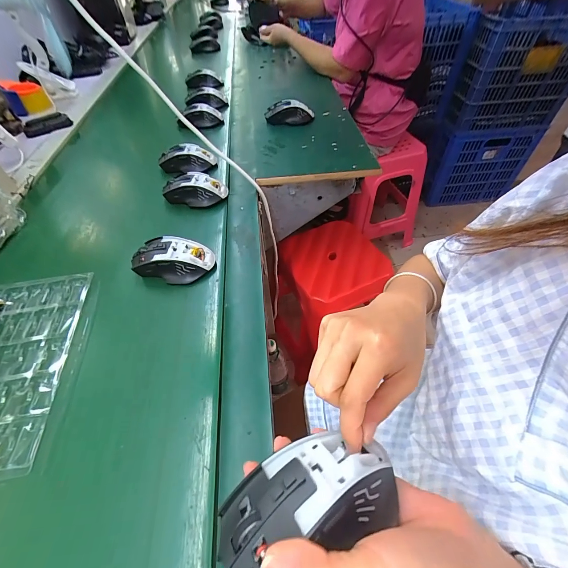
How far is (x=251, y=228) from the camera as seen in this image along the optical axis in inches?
19.09

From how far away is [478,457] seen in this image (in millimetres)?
236

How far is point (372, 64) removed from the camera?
91.8cm

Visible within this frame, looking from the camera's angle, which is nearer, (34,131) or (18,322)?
(18,322)

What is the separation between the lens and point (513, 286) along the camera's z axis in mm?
237

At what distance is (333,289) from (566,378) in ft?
1.913

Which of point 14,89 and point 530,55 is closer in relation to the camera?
point 14,89

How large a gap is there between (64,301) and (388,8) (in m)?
1.013

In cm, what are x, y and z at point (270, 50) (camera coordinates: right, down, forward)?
(-4.7, -80.1, 102.6)

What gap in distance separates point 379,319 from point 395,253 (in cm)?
143.3

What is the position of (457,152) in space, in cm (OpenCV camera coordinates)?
(86.4, -65.6, 148.2)

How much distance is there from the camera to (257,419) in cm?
29.7

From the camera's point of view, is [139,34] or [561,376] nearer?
[561,376]

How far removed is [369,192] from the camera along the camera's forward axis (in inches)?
48.32

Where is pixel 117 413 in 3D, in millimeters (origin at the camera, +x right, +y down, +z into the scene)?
(-180, 139, 322)

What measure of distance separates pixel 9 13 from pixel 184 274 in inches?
38.26

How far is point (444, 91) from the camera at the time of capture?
4.348 ft

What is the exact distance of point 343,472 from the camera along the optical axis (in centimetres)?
17.5

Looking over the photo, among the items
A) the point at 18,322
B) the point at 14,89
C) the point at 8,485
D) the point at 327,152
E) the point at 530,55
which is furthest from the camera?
the point at 530,55

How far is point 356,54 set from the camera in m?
0.859

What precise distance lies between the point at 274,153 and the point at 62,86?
0.789 m

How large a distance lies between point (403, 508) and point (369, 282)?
66.0cm

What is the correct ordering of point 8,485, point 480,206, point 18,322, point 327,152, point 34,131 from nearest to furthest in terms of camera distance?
point 8,485
point 18,322
point 327,152
point 34,131
point 480,206
